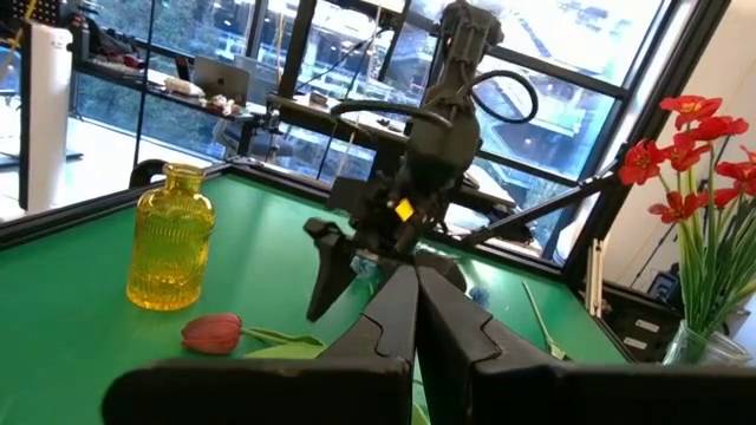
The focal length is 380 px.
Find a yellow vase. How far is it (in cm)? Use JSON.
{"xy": [174, 210], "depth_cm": 32.5}
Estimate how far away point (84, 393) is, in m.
0.257
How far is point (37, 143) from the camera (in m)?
1.921
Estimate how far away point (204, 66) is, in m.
2.397
